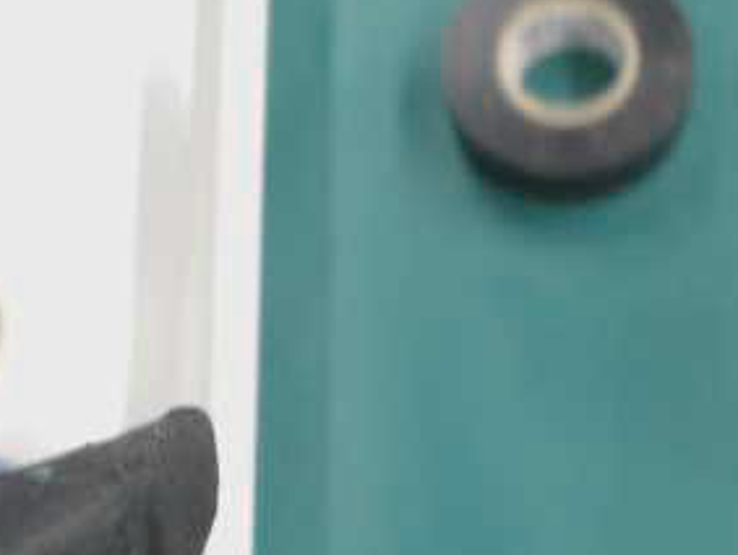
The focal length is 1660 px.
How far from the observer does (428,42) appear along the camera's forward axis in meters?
0.467

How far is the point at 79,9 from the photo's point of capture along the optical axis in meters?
0.483

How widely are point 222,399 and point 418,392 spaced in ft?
0.207

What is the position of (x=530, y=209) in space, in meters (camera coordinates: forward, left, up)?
(0.444, -0.043, 0.018)

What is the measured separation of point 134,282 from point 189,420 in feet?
0.954

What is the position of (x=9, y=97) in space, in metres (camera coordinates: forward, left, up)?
(0.474, 0.099, 0.050)

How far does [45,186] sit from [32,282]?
4.1 centimetres

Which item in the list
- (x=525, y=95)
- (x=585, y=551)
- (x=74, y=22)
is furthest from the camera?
(x=74, y=22)

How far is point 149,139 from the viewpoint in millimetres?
463

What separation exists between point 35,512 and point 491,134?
0.317m

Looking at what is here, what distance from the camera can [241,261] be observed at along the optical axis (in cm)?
40.0

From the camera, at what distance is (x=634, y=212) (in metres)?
0.440

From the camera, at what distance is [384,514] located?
1.359ft

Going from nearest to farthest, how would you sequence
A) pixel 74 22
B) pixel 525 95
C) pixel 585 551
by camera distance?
pixel 585 551
pixel 525 95
pixel 74 22

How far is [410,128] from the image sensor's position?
458 millimetres

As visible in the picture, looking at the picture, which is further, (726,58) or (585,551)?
(726,58)

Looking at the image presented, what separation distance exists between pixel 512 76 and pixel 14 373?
14.9 cm

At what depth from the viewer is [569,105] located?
445mm

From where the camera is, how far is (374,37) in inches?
18.51

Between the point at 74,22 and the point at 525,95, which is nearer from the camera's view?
the point at 525,95

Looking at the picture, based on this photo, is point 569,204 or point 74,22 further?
point 74,22

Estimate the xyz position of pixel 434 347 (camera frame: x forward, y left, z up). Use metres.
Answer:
(0.431, -0.017, -0.018)

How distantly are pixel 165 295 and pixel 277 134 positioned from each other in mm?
56
